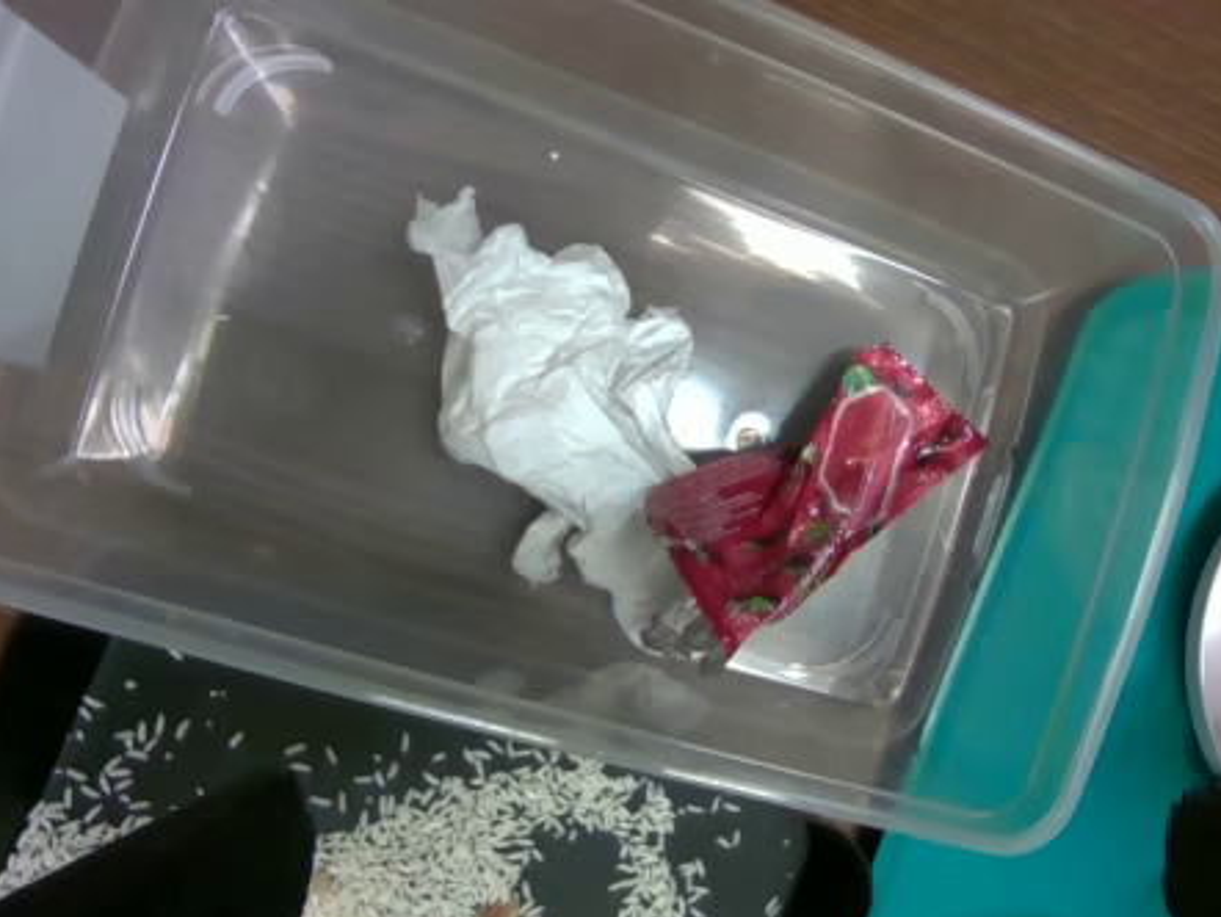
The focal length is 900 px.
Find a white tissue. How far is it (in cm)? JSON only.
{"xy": [559, 377], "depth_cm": 26.2}
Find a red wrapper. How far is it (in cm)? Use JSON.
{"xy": [769, 515], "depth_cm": 29.2}
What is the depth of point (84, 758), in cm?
28.8
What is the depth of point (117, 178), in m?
0.264
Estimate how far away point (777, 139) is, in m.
0.297
